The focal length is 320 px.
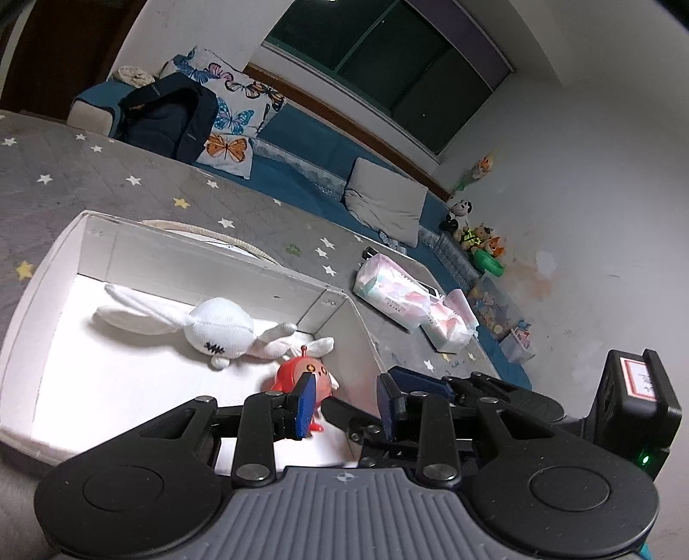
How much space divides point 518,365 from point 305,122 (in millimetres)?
2028

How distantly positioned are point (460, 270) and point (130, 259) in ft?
7.395

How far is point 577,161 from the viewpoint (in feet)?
5.884

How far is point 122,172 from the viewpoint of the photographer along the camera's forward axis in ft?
1.141

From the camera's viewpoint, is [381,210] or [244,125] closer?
[244,125]

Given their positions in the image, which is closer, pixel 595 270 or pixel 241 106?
pixel 241 106

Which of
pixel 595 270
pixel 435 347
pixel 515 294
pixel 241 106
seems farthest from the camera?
pixel 515 294

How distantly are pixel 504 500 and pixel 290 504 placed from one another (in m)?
0.041

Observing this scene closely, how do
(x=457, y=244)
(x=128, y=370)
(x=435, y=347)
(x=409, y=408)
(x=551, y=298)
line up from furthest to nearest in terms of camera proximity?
(x=457, y=244) > (x=551, y=298) > (x=435, y=347) > (x=128, y=370) > (x=409, y=408)

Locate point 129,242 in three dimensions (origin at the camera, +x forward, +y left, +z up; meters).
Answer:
(0.217, 0.180, 0.051)

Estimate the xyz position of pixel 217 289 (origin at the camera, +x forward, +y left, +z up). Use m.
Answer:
(0.282, 0.121, 0.013)

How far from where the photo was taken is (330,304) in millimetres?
344

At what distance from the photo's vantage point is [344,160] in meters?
1.915

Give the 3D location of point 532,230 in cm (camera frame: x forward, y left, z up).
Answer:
(205.5, -138.2, 54.5)

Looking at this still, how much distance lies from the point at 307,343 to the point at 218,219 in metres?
0.225

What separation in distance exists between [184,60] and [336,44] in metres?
1.388

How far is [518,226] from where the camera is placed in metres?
2.154

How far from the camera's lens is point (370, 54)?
205.0 centimetres

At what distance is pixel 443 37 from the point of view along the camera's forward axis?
6.558 ft

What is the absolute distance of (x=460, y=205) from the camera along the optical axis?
8.154ft

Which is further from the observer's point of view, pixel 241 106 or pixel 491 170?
pixel 491 170

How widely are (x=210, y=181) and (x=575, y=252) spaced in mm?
2218

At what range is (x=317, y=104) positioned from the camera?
1.921m
